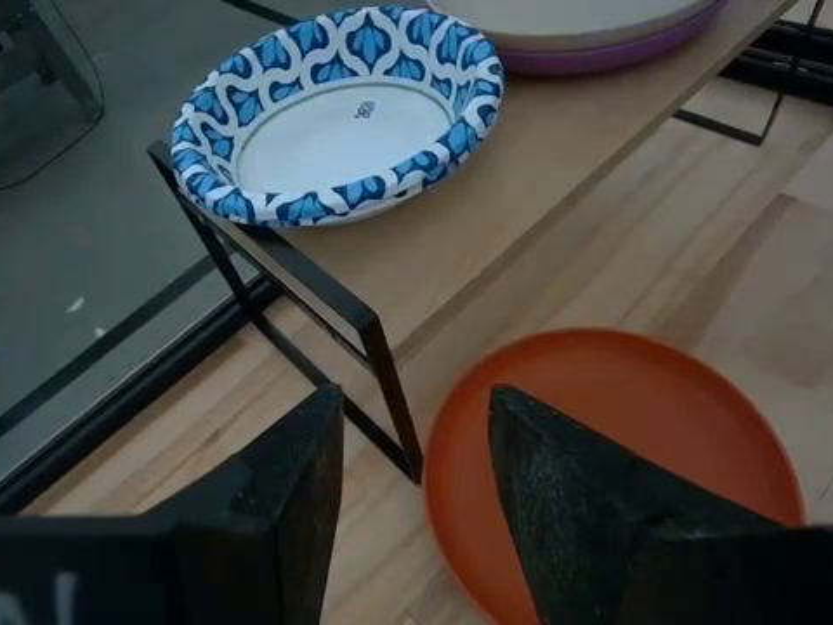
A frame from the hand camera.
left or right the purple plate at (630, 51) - right
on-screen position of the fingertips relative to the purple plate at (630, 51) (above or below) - below
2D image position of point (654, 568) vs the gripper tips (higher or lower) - lower
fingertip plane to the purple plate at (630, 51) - 0.25 m
